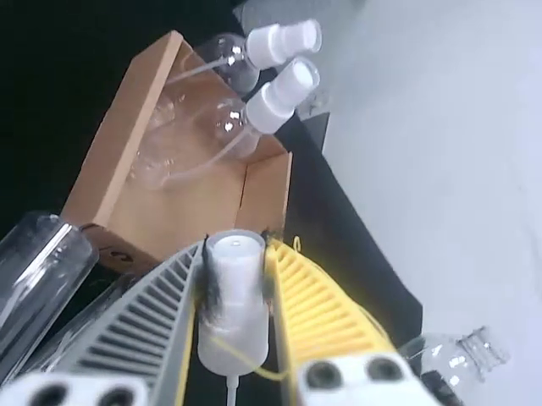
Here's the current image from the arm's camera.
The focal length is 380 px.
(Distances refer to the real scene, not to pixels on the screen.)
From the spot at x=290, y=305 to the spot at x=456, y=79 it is 1.35 m.
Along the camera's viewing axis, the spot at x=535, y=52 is 1.09 m out.
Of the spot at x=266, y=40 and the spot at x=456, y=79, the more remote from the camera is the spot at x=456, y=79.
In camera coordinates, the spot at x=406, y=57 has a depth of 1.40 m.
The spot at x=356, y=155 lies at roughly 1.33 m from the camera.
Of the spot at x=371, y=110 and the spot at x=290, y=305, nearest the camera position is the spot at x=290, y=305.
